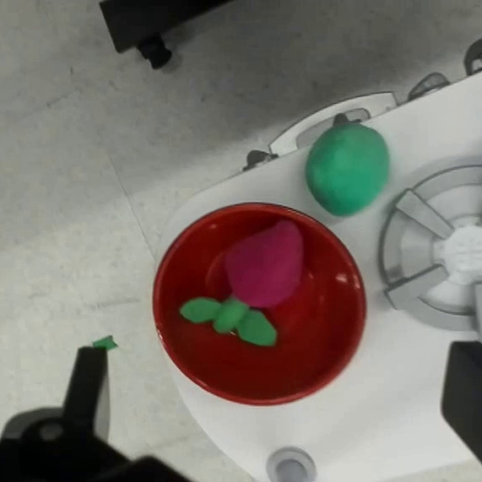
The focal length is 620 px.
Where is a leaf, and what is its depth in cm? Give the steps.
Position in the image: (256, 331)
Opposite edges: (243, 317), (271, 346)
Size in pixels = √((271 - 243)² + (346 - 317)²) = 40 px
Real size ≈ 3.4 cm
Distance = focal length × real size / size in pixels = 620 × 3.4 / 40 = 52.7 cm
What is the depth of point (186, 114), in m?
0.965
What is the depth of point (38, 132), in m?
1.025
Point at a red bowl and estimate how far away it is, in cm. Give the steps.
Position in the image: (256, 376)
Opposite edges: (185, 230), (333, 378)
Size in pixels = √((333 - 185)² + (378 - 230)²) = 209 px
Real size ≈ 15.7 cm
Distance = focal length × real size / size in pixels = 620 × 15.7 / 209 = 46.6 cm
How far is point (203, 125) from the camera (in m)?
0.962
